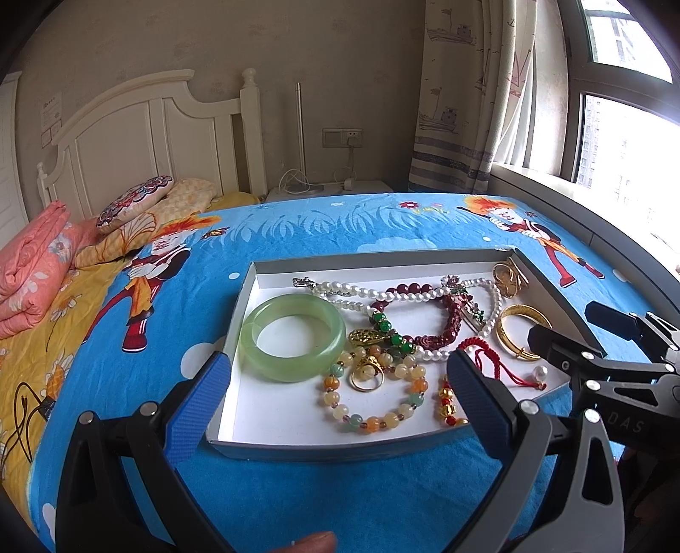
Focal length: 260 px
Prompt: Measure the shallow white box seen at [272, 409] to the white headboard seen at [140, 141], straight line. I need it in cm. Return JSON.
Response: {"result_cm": 131.6}

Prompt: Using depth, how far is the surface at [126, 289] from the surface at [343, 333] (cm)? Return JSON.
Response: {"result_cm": 29.2}

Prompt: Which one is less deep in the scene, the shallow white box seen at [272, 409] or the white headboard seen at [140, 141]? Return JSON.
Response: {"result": "shallow white box"}

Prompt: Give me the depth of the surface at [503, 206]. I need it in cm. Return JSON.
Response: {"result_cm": 47.5}

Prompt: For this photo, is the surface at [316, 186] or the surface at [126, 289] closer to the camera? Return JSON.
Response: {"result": "surface at [126, 289]"}

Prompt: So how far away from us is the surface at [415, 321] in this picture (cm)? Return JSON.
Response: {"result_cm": 21.1}

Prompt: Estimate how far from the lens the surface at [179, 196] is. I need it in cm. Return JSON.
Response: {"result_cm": 81.9}

